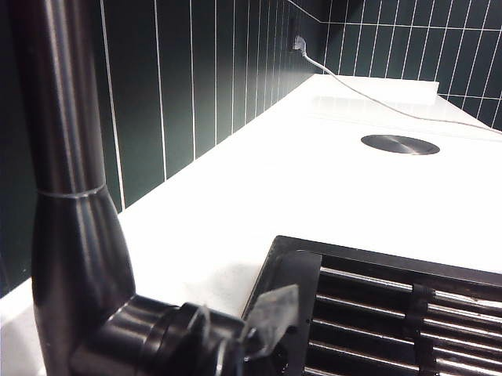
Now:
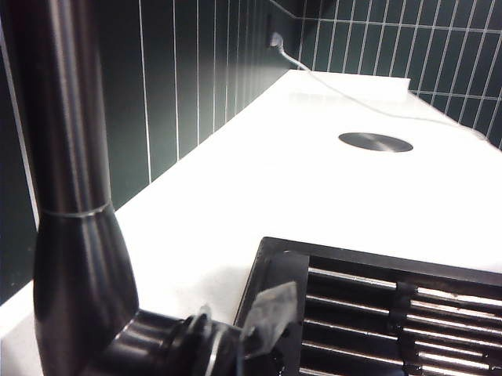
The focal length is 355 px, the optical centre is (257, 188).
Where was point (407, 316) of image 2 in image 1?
[424, 320]
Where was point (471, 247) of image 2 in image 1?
[496, 251]
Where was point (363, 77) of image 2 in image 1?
[390, 81]
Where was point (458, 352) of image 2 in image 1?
[479, 360]
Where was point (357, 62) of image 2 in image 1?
[384, 65]
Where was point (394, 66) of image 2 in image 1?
[423, 70]
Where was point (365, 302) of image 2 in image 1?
[379, 304]
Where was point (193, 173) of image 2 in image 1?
[209, 172]
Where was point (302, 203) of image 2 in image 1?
[319, 204]
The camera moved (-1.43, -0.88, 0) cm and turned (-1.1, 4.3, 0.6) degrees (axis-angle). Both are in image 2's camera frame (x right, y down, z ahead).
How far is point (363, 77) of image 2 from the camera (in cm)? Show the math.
In image 1: (390, 81)
Lens distortion: small
Without the rotation = (390, 81) rotated by (1.1, -4.3, -0.6) degrees = (360, 75)
Shift in x = 360 − 363 = -3 px, too small to triangulate
Depth ≈ 153.0 cm
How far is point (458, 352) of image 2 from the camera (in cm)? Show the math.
In image 1: (479, 360)
Lens distortion: small
Without the rotation = (479, 360) rotated by (1.1, -4.3, -0.6) degrees = (443, 343)
Shift in x = 443 − 458 = -15 px
Pixels from centre = 443 − 257 = 186 px
Depth = (focal length × move right − pixels from centre × move ahead) / shift = (355 × (-1.43) − 186 × 0) / (-15) = (-507.65 − 0) / (-15) = -507.65 / (-15) = 33.8 cm
